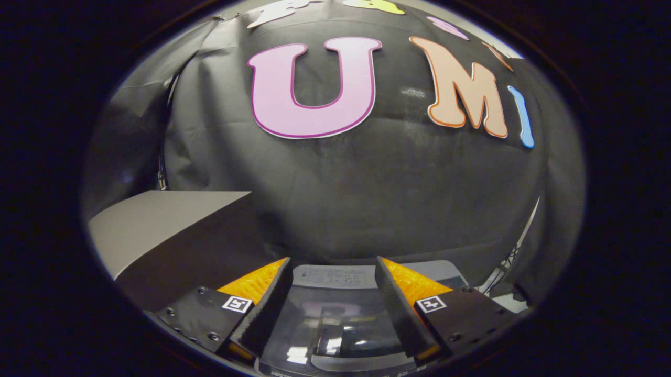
Relative to the camera, point (421, 217) sits at a depth of 38.1 centimetres.
Relative to the camera, point (246, 250) sits at a depth of 21.8 centimetres.
Relative to the camera, point (372, 111) sits at a depth of 29.5 centimetres.
Relative to the camera, point (374, 107) sits at a depth of 29.0 centimetres.
Relative to the camera, point (444, 234) sits at a depth of 39.9 centimetres.
Relative to the camera, point (463, 160) sits at a depth of 32.5 centimetres.
Point (245, 115) is at a depth of 30.5 centimetres.
